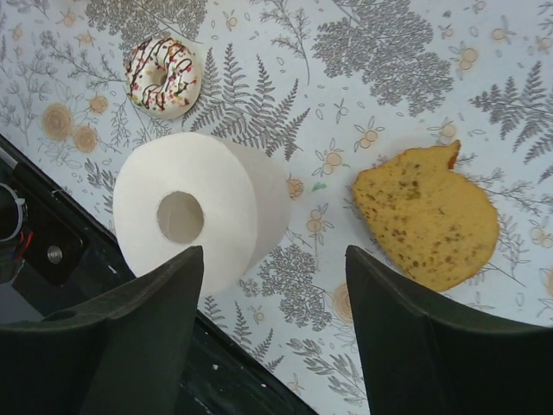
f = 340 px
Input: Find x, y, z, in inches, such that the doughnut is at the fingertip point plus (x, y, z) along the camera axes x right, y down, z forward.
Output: (-4.0, -5.8, 6.0)
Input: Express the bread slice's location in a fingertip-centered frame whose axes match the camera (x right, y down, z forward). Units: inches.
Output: (4.7, -0.5, 4.3)
